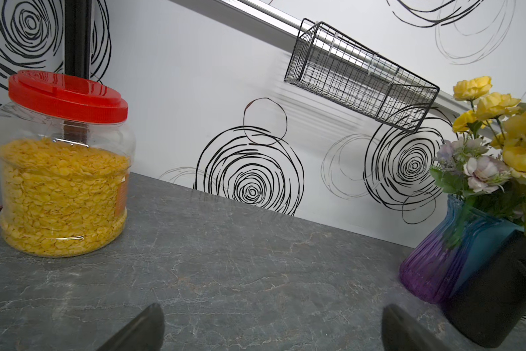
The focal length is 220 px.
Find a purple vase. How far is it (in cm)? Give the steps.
Pixel: (430, 269)
Endpoints: (415, 295), (474, 208)
Apparent span = √((474 − 415)² + (295 − 208)²) = 105 px
Actual span ≈ 21.8 cm
Depth = focal length × actual span ÷ apparent span = 220 × 21.8 ÷ 105 = 45.7 cm
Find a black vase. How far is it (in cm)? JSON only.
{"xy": [491, 301], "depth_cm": 42.9}
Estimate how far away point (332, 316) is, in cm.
37.6
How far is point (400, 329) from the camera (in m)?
0.08
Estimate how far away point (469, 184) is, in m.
0.40
